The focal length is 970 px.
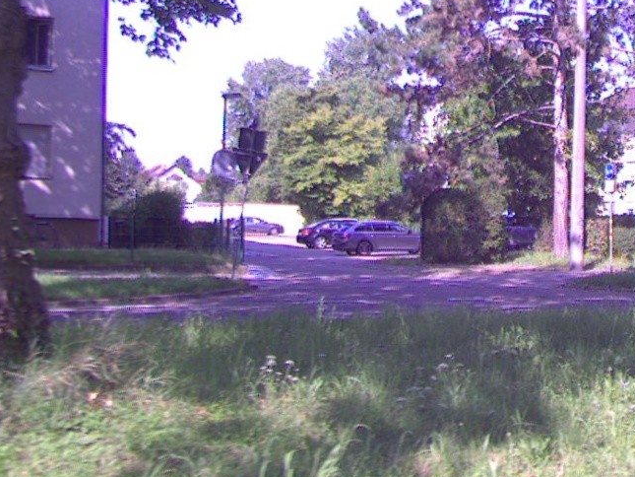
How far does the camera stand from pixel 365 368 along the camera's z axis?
621cm

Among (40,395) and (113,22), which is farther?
(113,22)

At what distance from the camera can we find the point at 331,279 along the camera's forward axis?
70.8 ft

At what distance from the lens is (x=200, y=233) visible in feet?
94.3

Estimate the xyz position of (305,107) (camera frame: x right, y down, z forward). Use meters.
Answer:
(-0.61, -9.55, 76.23)

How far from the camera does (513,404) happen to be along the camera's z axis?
566 cm

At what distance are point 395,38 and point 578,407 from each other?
27.2 meters

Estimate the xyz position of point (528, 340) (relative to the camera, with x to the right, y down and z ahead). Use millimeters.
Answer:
(1717, 807, 7818)

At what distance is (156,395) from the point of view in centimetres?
531

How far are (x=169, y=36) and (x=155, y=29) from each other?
0.32 m

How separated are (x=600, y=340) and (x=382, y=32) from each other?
25.4 m

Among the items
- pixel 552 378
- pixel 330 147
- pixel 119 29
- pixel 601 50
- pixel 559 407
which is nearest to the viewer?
pixel 559 407

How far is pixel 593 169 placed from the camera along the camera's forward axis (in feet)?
102

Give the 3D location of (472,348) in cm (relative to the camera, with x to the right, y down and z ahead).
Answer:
(113, 78, 708)

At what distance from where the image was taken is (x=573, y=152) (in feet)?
90.8

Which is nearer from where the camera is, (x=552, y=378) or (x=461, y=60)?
(x=552, y=378)

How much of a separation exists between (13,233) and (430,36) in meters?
24.5

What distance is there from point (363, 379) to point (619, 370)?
2.01 metres

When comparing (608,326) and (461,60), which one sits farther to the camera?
(461,60)

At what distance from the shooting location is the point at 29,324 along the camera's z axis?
18.1 feet

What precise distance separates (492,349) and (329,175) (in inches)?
2646

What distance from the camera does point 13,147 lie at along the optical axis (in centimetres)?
528

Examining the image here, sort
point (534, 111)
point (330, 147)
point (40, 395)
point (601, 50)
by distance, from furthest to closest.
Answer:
point (330, 147), point (534, 111), point (601, 50), point (40, 395)
